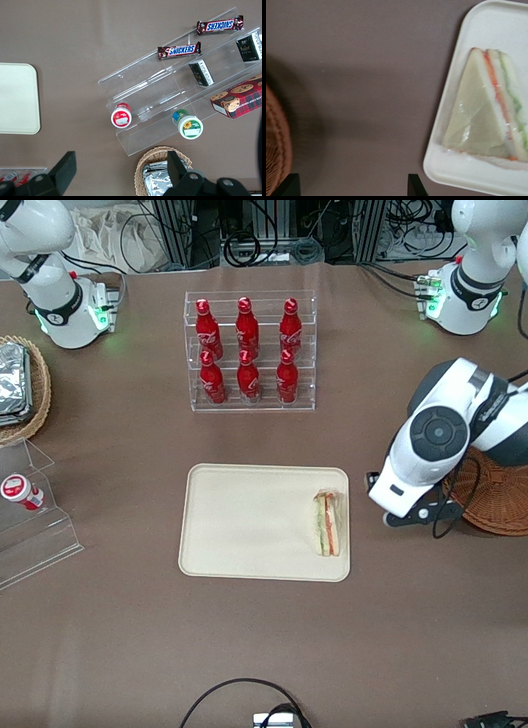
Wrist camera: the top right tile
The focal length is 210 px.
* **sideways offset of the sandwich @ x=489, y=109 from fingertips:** 0.156 m to the right.
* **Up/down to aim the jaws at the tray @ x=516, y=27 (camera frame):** Up.
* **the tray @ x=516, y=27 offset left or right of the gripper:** 0.203 m to the right.
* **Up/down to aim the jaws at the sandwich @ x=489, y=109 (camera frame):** Up.
